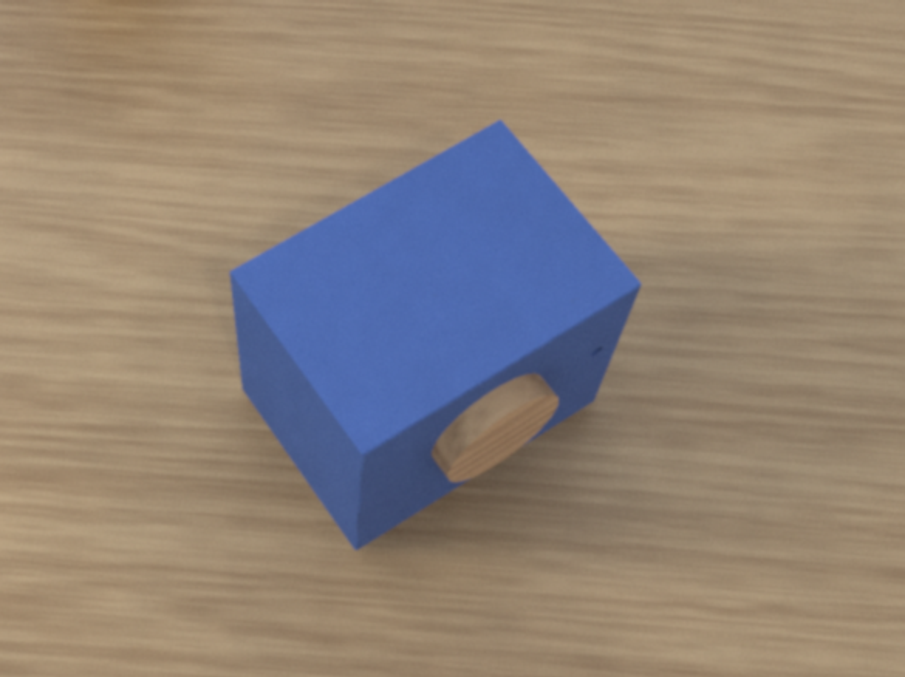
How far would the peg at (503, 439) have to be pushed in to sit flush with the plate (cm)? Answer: 0.8 cm
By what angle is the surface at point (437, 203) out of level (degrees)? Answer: 0 degrees
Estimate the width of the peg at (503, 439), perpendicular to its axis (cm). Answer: 4.0 cm
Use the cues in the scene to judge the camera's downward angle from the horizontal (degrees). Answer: 63 degrees
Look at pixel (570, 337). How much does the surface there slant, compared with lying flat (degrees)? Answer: 89 degrees
